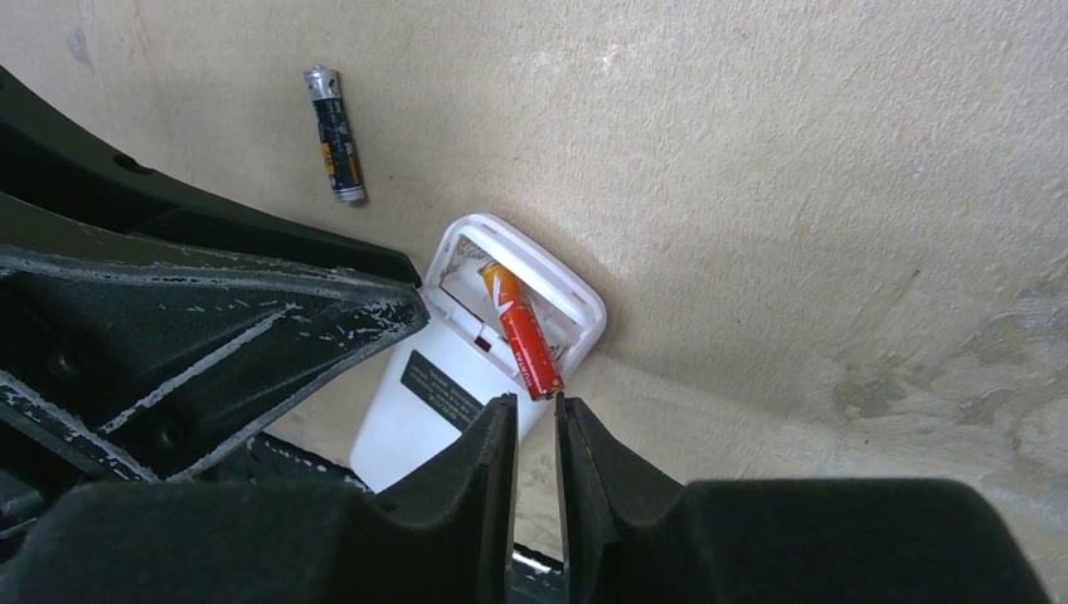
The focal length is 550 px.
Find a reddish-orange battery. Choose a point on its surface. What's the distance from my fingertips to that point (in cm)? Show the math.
Where the fingertips would meet: pixel (537, 406), depth ≈ 14.8 cm
Reddish-orange battery: pixel (519, 335), depth ≈ 15.4 cm
Forward = object depth - fingertip depth = 15.4 - 14.8 = 0.6 cm
Right of the fingertips ≈ -0.5 cm
Down from the fingertips ≈ -1.9 cm
Distance = √(forward² + right² + down²) = √(0.6² + (-0.5)² + (-1.9)²) = 2.1 cm
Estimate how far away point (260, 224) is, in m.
0.148
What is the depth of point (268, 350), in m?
0.142
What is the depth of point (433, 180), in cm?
17.5
